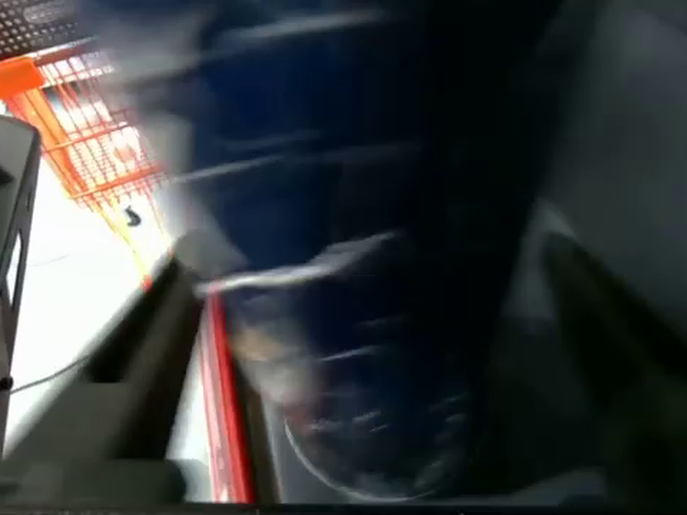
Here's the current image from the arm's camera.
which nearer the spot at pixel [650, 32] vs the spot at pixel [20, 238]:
The spot at pixel [650, 32].
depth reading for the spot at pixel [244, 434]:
16.5 cm.
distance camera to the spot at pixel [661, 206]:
22.0 cm.
